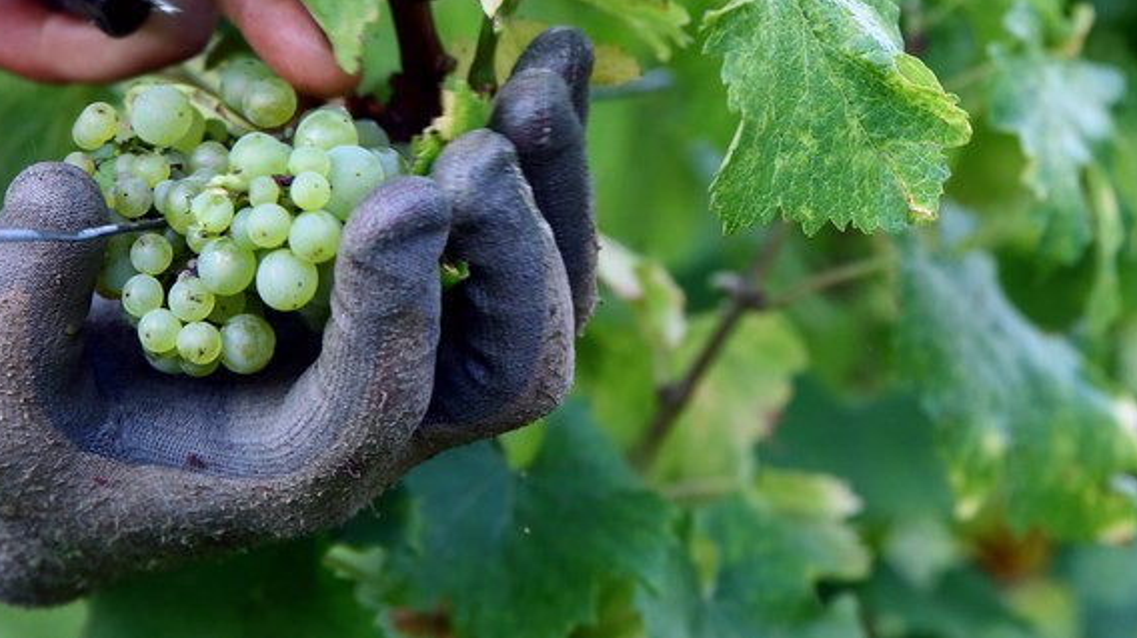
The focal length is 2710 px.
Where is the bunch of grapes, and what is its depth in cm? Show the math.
Location: (225, 207)
Opposite edges: (153, 363), (285, 83)
Span in pixels = √((285 - 153)² + (363 - 83)²) = 310 px
True span ≈ 7.0 cm
Distance from the camera = focal length × true span / span in pixels = 2710 × 7.0 / 310 = 61.2 cm
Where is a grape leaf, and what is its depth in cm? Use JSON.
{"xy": [825, 71], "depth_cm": 59.7}
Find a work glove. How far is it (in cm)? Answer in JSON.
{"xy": [295, 427], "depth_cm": 60.6}
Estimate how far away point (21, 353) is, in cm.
60.8
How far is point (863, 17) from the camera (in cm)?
60.0
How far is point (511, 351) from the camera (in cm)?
60.4
